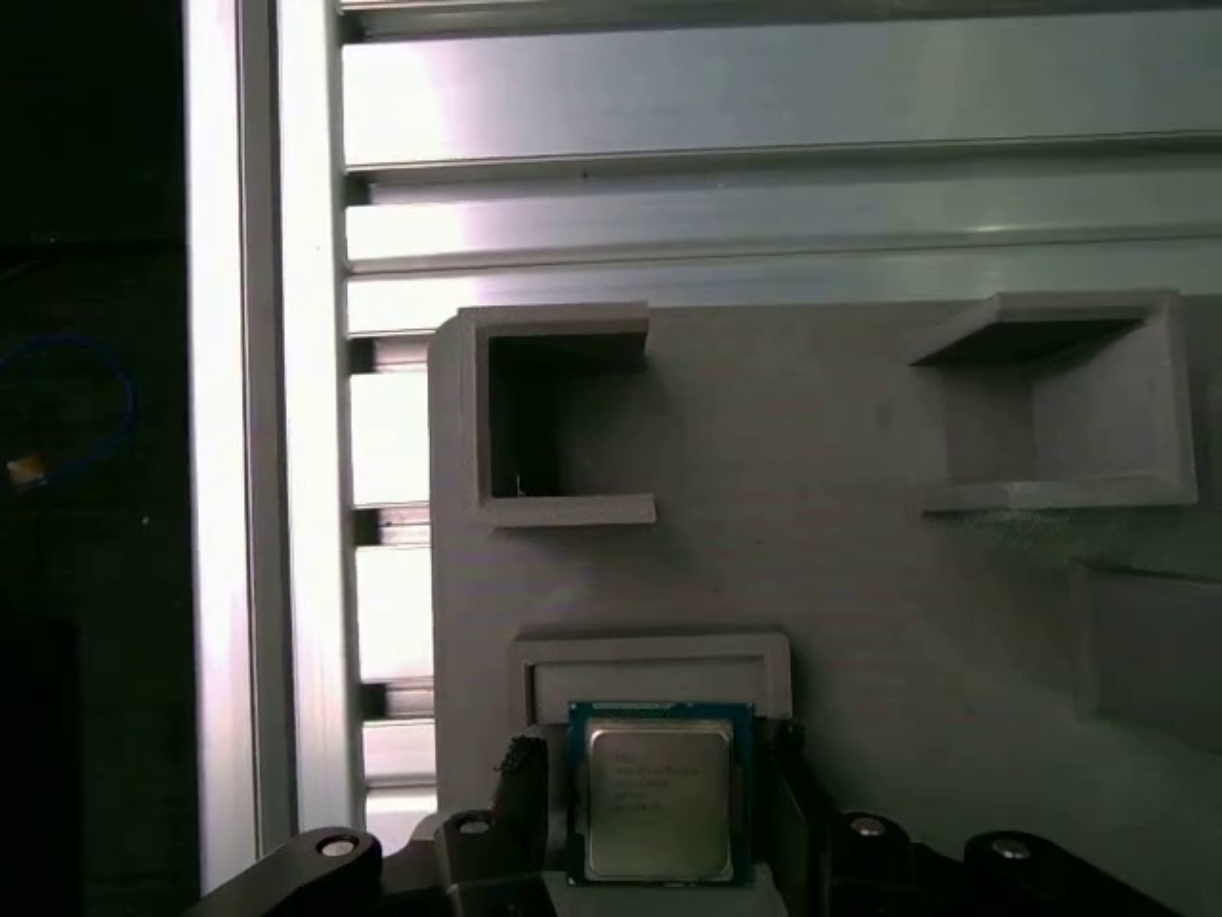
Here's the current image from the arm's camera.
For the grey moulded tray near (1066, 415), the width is 1.8 inches.
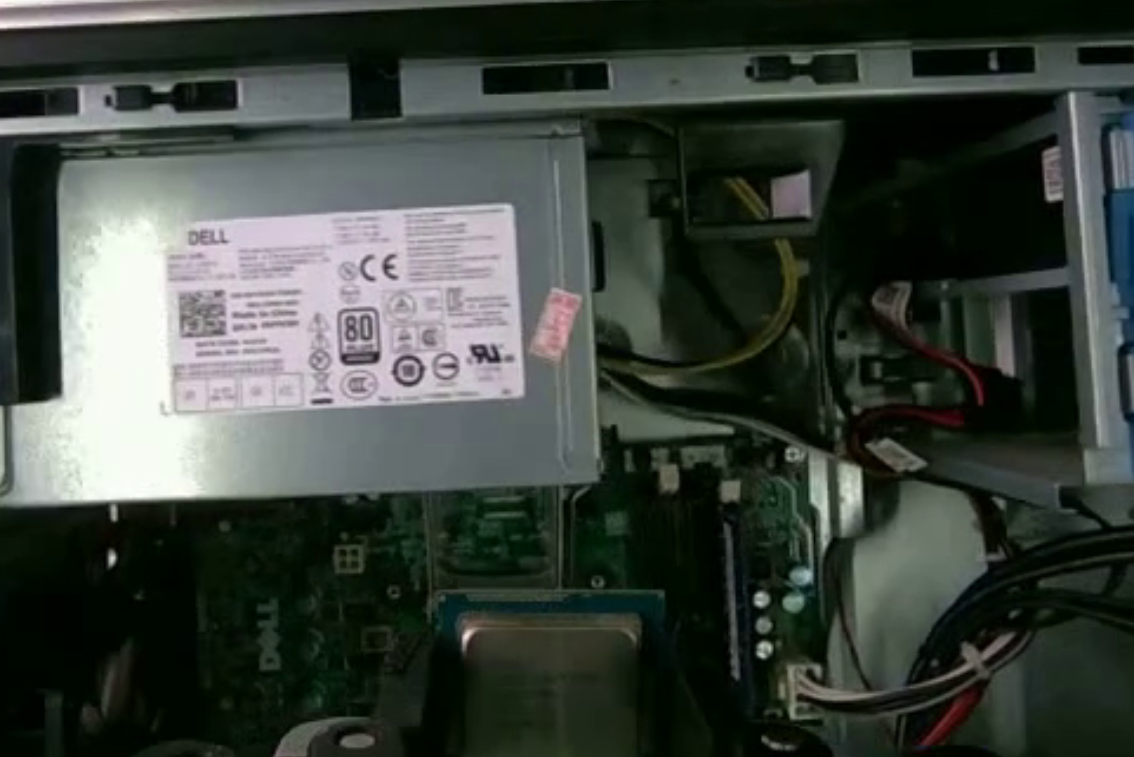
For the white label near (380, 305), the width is 1.7 inches.
